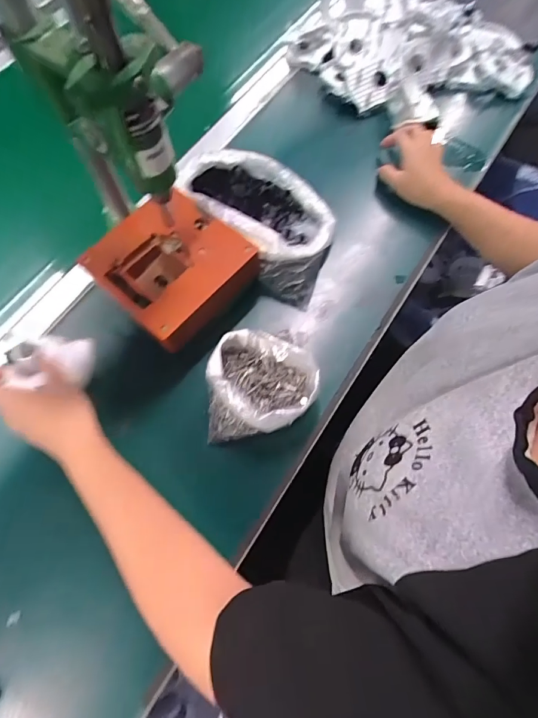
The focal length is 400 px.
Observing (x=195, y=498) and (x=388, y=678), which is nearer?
(x=388, y=678)

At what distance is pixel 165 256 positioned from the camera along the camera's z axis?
1.545 feet

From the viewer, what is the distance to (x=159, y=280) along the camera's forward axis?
0.480 meters

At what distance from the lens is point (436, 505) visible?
0.812 feet

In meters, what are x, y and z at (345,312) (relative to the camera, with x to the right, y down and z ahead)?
(0.136, -0.084, 0.711)

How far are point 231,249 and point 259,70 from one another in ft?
1.324

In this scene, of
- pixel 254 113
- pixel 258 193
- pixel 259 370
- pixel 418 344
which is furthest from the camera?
pixel 254 113

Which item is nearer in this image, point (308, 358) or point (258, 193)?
point (308, 358)

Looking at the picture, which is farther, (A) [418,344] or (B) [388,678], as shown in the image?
(A) [418,344]

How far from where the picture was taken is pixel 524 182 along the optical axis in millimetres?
730

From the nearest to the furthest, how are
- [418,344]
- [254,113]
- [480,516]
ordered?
[480,516], [418,344], [254,113]

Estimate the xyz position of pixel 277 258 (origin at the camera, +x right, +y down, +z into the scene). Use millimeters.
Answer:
(10, -120, 474)

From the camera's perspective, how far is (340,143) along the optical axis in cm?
61.6

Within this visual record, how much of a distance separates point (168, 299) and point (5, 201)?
0.696 meters

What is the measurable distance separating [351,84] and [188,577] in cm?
66.0

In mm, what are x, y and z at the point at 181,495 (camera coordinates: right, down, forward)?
(-97, 152, 443)

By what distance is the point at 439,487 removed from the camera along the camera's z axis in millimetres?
258

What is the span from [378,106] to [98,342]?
52.2 centimetres

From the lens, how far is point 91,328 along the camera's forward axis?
51.2 centimetres

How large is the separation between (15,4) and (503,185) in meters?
0.776

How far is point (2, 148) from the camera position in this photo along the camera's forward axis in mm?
783

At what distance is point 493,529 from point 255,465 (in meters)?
0.283

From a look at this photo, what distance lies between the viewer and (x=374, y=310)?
712 mm
